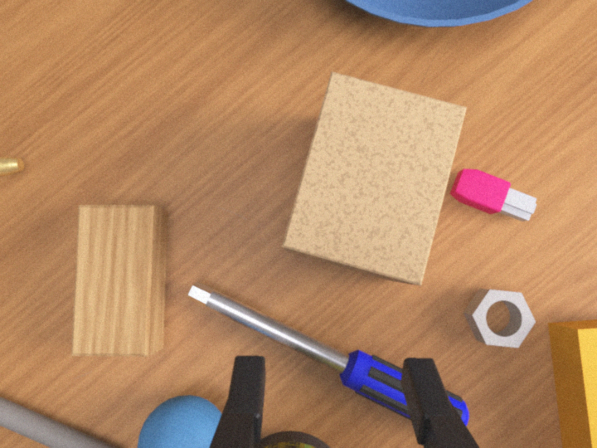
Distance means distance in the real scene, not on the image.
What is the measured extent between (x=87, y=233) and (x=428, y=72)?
0.19 meters

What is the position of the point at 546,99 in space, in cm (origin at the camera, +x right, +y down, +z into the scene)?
(12.9, -6.5, 24.7)

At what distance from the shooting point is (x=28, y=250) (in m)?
0.24

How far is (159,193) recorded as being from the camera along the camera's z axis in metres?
0.24

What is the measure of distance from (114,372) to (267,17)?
0.655 feet

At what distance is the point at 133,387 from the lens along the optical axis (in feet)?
0.78

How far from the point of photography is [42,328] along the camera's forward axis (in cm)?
24.0

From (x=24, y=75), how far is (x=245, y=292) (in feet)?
0.54

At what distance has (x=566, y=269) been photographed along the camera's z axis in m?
0.24

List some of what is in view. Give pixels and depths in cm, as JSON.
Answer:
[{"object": "marker", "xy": [44, 428], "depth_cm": 22.6}, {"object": "nut", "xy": [516, 321], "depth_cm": 22.9}, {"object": "block", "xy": [119, 280], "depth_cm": 21.6}, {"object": "ball", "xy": [180, 424], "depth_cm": 20.0}, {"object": "screwdriver", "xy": [351, 366], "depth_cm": 21.9}, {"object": "box", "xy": [374, 179], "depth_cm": 18.3}]

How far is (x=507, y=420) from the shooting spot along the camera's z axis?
0.23 metres

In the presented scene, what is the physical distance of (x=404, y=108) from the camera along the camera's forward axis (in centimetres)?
18.6

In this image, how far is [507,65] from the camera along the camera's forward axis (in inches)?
9.80

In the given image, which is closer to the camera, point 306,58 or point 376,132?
point 376,132

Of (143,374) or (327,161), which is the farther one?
(143,374)

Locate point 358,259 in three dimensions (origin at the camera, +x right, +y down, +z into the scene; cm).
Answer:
(2.3, 1.3, 18.0)

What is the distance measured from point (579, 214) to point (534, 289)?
0.04 meters

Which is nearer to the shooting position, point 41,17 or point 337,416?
point 337,416
